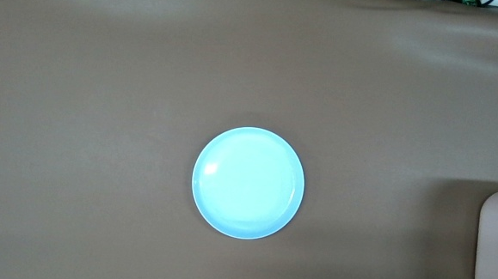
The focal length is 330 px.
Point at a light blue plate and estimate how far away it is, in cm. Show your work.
Location: (247, 185)
Edge pixels: (192, 183), (304, 183)
Size in the image = 304 - 192 = 112 px
Physical size ~ 18.6 cm
Distance from the camera = focal length * physical size / size in the image = 330 * 18.6 / 112 = 54.8 cm
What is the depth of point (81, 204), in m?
0.561
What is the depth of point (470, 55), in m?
0.581
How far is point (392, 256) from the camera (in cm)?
57.8
